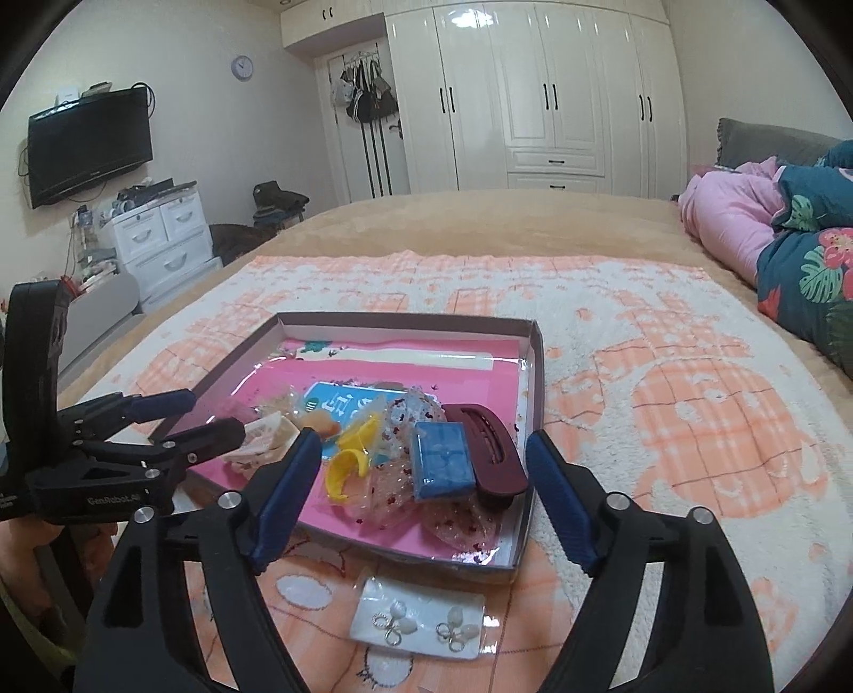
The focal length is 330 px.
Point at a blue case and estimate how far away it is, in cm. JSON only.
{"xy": [442, 470], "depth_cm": 16.1}
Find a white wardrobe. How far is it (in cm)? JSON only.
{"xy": [513, 95], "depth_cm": 182.0}
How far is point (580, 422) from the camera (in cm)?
22.2
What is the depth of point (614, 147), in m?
1.82
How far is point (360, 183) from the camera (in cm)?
300.5
